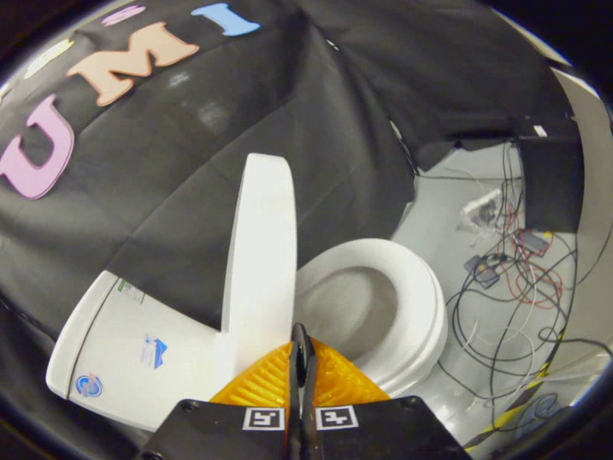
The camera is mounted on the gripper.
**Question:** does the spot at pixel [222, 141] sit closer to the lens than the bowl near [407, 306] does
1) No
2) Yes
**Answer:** 1)

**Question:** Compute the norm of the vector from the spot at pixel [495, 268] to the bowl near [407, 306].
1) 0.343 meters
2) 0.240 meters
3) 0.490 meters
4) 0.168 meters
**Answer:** 3)

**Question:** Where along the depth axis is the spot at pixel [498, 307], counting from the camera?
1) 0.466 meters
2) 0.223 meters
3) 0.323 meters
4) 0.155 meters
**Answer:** 1)

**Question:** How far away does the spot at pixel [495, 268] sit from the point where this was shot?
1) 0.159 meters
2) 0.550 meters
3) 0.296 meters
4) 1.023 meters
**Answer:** 2)

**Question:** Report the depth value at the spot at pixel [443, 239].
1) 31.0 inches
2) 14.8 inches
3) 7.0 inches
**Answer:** 1)

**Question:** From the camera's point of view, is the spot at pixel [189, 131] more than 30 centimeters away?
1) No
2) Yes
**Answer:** 2)

